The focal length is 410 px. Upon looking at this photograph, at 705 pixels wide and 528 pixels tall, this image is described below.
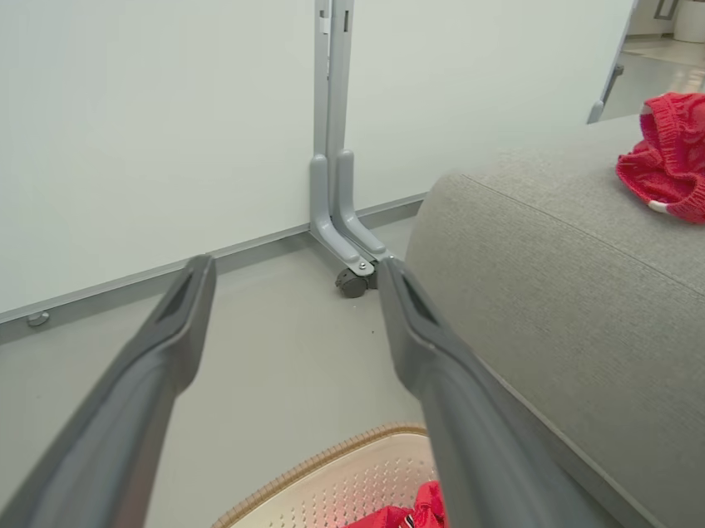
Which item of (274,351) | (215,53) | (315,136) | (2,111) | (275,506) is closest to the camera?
(275,506)

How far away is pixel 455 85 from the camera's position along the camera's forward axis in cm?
96.2

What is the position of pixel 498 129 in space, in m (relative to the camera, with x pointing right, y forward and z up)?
(0.386, 1.140, 0.363)

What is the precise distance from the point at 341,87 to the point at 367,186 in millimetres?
249

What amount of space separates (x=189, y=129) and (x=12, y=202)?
0.980 feet

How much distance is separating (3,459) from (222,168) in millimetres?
565

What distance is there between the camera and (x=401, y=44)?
2.683ft

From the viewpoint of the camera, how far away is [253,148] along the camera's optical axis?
740 mm

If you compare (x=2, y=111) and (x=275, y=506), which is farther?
(x=2, y=111)

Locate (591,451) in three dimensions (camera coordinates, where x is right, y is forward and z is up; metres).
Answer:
(0.252, 0.475, -0.199)

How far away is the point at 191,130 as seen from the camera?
25.65 inches

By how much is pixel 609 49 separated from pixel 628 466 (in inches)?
48.82

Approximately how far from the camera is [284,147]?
781 millimetres

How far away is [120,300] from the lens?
0.762 m

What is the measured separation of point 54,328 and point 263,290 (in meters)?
0.408

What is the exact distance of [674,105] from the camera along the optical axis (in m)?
0.446

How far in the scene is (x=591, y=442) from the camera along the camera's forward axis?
0.471 m

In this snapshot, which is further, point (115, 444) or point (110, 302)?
point (110, 302)

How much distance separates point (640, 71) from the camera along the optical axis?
10.337 ft

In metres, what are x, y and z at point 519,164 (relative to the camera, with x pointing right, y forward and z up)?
(0.211, 0.553, 0.128)

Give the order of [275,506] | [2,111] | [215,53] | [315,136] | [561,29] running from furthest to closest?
[561,29]
[315,136]
[215,53]
[2,111]
[275,506]

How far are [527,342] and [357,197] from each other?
1.821 feet

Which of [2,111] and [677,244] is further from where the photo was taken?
[2,111]
